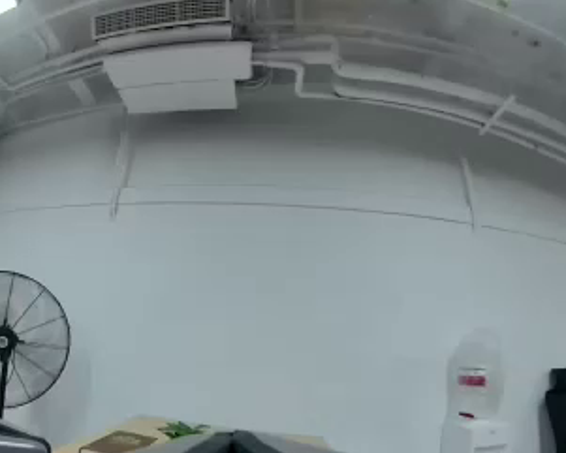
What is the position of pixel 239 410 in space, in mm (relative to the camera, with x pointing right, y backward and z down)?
(-214, -1346, 1015)

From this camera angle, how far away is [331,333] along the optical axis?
1587mm

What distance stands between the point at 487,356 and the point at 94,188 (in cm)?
286.3

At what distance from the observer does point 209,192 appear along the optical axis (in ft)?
6.471

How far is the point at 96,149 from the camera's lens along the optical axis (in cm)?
213.8

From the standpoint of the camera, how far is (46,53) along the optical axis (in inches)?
67.17

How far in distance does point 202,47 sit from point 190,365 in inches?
76.07

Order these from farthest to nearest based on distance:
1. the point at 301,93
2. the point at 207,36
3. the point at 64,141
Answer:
the point at 64,141
the point at 301,93
the point at 207,36

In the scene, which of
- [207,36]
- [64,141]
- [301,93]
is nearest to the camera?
[207,36]

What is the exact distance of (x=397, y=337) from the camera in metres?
1.605

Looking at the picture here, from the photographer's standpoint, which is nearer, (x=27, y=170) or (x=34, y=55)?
(x=34, y=55)

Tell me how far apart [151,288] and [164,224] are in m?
0.460

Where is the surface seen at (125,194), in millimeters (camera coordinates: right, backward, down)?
(-1157, -1943, -280)

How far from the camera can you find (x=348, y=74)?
5.733 feet

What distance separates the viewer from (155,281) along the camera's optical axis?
166.2 centimetres

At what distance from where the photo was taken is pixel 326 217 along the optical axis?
6.347 feet

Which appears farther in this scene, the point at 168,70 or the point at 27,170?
the point at 27,170

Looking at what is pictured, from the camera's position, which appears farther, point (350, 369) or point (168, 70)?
point (168, 70)

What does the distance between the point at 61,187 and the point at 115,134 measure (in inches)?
25.59

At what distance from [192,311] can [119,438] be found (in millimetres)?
999

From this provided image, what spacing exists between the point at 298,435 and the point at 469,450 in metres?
0.938

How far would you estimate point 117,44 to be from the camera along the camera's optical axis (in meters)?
1.574

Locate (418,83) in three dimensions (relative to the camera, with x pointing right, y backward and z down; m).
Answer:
(0.861, -1.750, -0.917)
